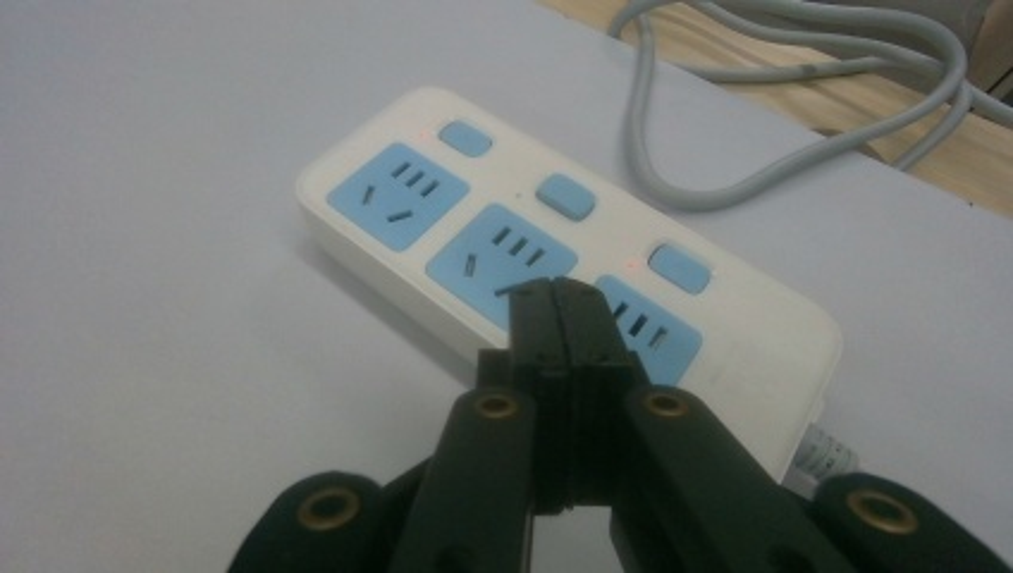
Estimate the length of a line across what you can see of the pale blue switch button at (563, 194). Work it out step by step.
Physical size ≈ 1.9 cm
Edge pixels: (542, 182), (591, 211)
Size in pixels = sqrt((591 - 542)^2 + (211 - 182)^2) = 57 px
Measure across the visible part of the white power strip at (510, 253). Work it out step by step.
Physical size ≈ 16.4 cm
Edge pixels: (333, 151), (806, 426)
Size in pixels = sqrt((806 - 333)^2 + (426 - 151)^2) = 547 px
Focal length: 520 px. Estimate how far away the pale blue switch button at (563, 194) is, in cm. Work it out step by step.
Distance = focal length * physical size / size in pixels = 520 * 1.9 / 57 = 17.3 cm
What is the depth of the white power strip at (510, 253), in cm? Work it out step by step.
Distance = focal length * physical size / size in pixels = 520 * 16.4 / 547 = 15.6 cm
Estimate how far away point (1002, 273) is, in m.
0.200
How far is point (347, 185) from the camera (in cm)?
16.8
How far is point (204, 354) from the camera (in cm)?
16.7
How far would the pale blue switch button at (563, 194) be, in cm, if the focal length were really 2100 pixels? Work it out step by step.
Distance = focal length * physical size / size in pixels = 2100 * 1.9 / 57 = 70.0 cm
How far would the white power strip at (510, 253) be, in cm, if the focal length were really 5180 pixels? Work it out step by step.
Distance = focal length * physical size / size in pixels = 5180 * 16.4 / 547 = 155.3 cm
